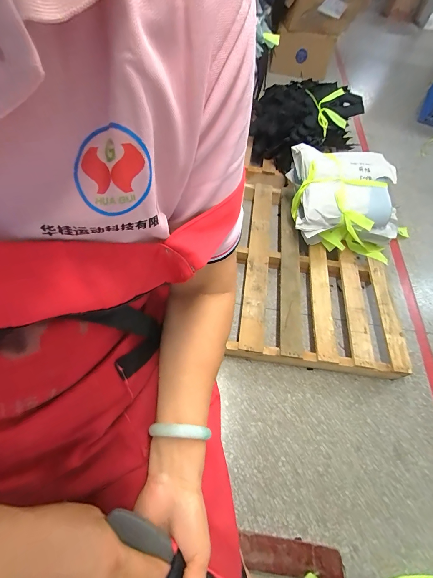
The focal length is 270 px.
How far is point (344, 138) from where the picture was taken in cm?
177.8

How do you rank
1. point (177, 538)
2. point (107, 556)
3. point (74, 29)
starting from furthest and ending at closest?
point (177, 538), point (107, 556), point (74, 29)

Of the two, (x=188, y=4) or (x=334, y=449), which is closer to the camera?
(x=188, y=4)

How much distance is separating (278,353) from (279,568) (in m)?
0.601

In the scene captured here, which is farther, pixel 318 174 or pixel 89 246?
pixel 318 174

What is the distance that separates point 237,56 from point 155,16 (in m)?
0.051

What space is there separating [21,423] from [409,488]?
3.926 feet

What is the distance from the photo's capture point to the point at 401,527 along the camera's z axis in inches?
33.50

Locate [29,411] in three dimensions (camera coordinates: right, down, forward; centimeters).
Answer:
(-16.5, 10.8, 24.2)

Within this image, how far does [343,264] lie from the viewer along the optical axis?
4.264ft

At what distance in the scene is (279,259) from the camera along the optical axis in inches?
51.15

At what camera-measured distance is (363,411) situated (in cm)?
104.1

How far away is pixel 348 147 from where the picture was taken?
176.2cm

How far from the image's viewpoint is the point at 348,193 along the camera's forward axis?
3.830 feet

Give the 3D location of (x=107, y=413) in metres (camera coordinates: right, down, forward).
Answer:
(-0.117, 0.133, 0.293)

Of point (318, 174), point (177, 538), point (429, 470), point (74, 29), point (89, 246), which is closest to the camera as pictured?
point (74, 29)

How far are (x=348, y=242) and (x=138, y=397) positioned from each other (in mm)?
1250

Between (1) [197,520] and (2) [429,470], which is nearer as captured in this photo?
(1) [197,520]

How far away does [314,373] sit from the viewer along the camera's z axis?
109.7 centimetres

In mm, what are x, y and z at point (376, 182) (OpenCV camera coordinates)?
(683, -456, 1170)

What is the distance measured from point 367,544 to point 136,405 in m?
0.981

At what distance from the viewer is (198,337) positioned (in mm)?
315

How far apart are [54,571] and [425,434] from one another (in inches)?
48.97
